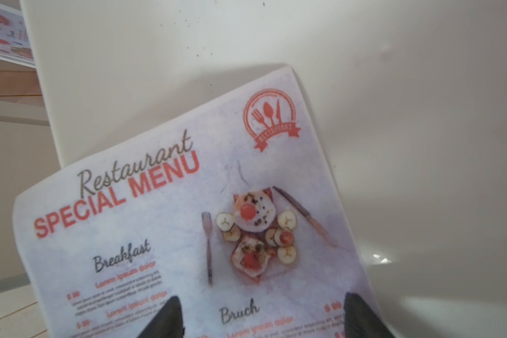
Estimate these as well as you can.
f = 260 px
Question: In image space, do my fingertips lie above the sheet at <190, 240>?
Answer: no

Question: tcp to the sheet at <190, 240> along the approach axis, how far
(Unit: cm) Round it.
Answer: 2 centimetres

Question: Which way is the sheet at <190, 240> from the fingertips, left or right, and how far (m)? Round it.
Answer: left by 0.03 metres

